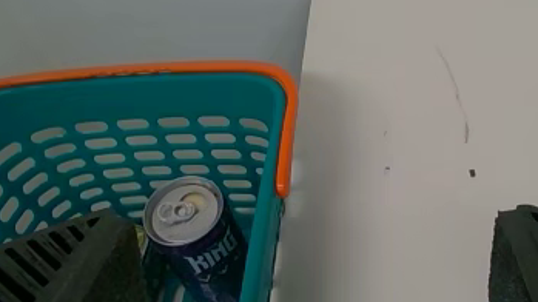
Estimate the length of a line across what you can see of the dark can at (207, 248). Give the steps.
Real size: about 5.1 cm
Endpoints: (176, 272), (237, 228)
Size in the image = sqrt((237 - 176)^2 + (272 - 228)^2) = 75 px
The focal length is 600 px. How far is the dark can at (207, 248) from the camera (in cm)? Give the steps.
Depth = focal length * real size / size in the image = 600 * 5.1 / 75 = 40.8 cm
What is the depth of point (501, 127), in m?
0.43
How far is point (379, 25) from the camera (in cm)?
50.5
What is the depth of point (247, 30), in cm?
60.6
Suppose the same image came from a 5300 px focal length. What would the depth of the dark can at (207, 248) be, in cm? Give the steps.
Depth = focal length * real size / size in the image = 5300 * 5.1 / 75 = 360.4 cm
